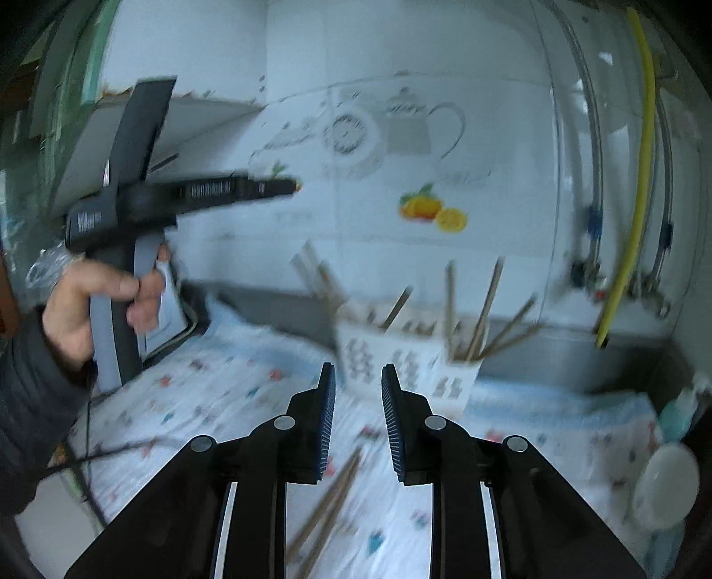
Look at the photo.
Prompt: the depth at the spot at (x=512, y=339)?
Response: about 14.1 inches

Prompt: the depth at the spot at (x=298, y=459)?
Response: about 2.7 inches

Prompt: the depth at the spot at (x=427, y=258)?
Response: about 15.4 inches

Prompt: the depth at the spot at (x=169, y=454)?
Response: about 11.5 inches

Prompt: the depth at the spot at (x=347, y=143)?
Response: about 14.0 inches

